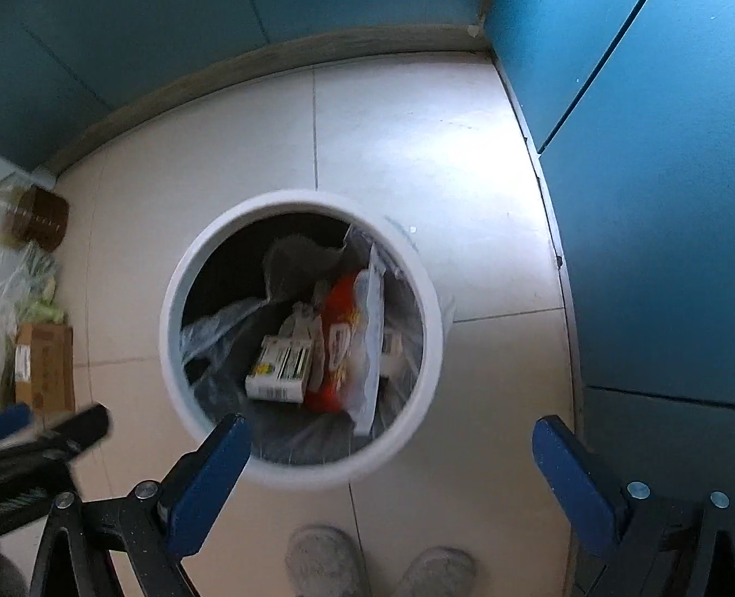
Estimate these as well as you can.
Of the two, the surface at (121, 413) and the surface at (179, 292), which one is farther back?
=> The surface at (121, 413)
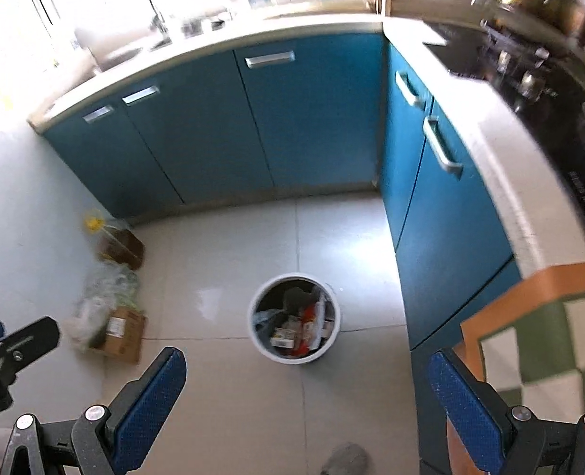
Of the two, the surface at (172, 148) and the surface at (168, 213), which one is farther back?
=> The surface at (168, 213)
